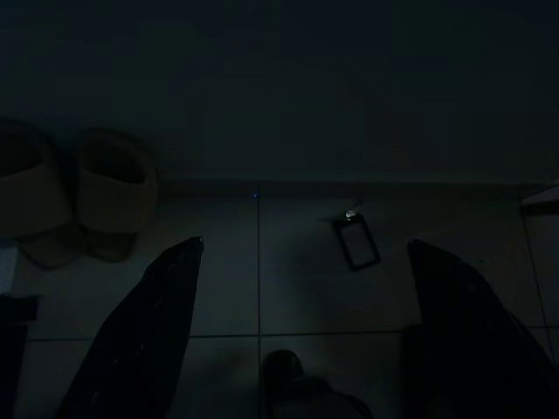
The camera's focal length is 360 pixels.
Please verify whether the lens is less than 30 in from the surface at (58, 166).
Yes.
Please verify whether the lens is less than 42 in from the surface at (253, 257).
Yes.
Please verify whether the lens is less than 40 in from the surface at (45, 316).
Yes.
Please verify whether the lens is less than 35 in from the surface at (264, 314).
Yes.
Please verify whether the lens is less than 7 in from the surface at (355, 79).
No.
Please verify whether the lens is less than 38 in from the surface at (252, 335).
Yes.
